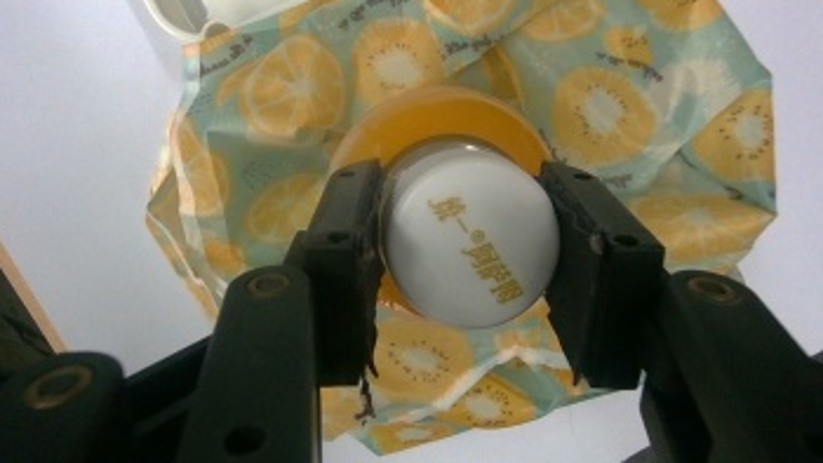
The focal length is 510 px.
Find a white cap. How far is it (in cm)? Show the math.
Location: (469, 226)
Endpoints: (471, 146), (471, 327)
Size in pixels = 327 − 146 = 181 px
True size ≈ 3.3 cm
Distance = focal length × true size ÷ size in pixels = 510 × 3.3 ÷ 181 = 9.3 cm
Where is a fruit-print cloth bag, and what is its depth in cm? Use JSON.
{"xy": [534, 10], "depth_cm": 23.4}
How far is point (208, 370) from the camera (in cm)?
5.6
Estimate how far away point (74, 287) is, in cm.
28.5
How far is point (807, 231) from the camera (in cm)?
32.0
